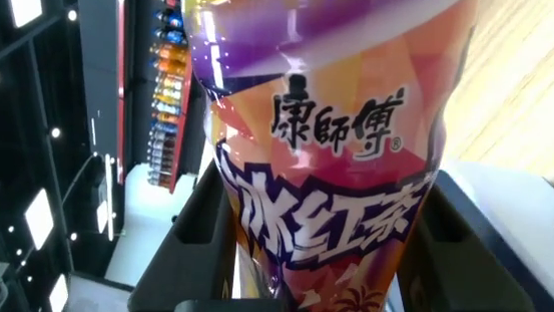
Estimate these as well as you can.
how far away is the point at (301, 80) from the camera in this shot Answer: 5.4 cm
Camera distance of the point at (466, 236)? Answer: 8.0 cm
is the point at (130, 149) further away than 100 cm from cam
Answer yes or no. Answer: yes
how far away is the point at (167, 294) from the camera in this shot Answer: 6.7 cm
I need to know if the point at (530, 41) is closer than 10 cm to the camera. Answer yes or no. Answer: no
